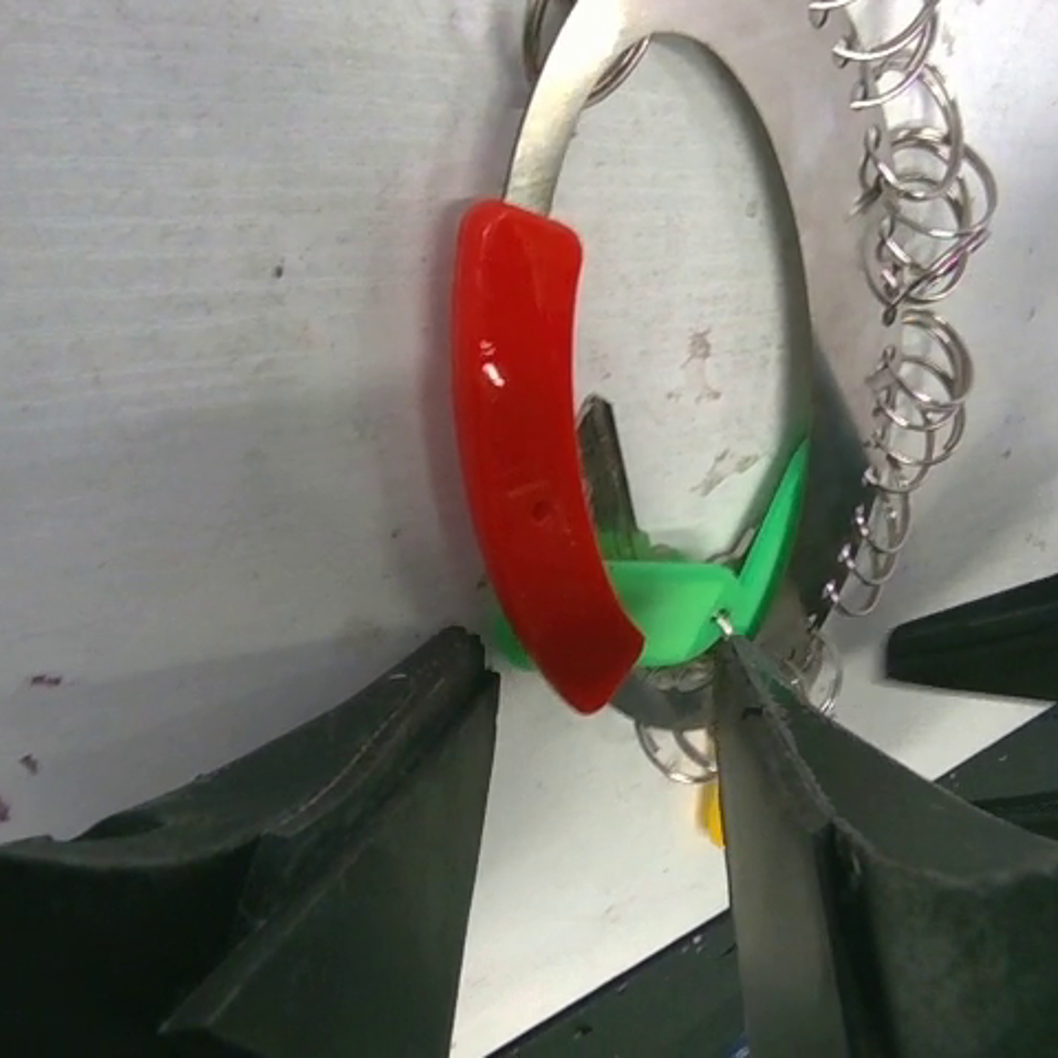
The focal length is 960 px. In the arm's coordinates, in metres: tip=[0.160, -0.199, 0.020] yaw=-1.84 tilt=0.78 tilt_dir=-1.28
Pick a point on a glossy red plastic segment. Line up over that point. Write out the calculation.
Glossy red plastic segment: at (519, 252)
Spot straight below the gripper: (589, 645)
Gap right in the image ≈ -0.009 m
Gap up in the image ≈ 0.062 m
Image right, in the arm's axes = (cos(yaw), sin(yaw)) = (cos(-1.84), sin(-1.84)) = (-0.266, -0.964)
Image up, in the arm's axes = (-sin(yaw), cos(yaw)) = (0.964, -0.266)
Move = gap right * image right + gap up * image up = -0.009 * (-0.266, -0.964) + 0.062 * (0.964, -0.266) = (0.062, -0.008) m
Goal = tip + move = (0.160, -0.199) + (0.062, -0.008) = (0.222, -0.207) m
Distance to move = sqrt(0.062^2 + (-0.008)^2) = 0.063 m
Lined up before the move (within 0.02 m)? 0.063 >= 0.02, so no
